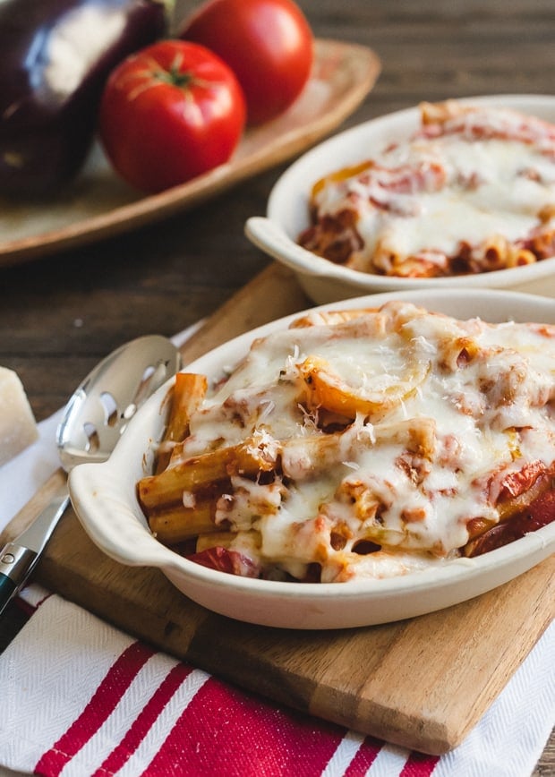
[request] Which has the lower depth value, the spot at (47, 655) or the spot at (72, 47)?
[reply] spot at (47, 655)
[request] Which one is more distant from the lens: the spot at (286, 74) or the spot at (530, 258)?
[reply] spot at (286, 74)
[request] what is distance between the spot at (47, 655) and the red tomato near (171, 115)
Measure in inches. Digits only.
[reply] 12.2
[request] How much is the distance from the spot at (286, 74) to the spot at (72, 47) (inches)? Digits only.
[reply] 4.7
[request] how far away is the red tomato near (171, 115) from the camera in this shot
Measure in inches. Digits only.
[reply] 29.8
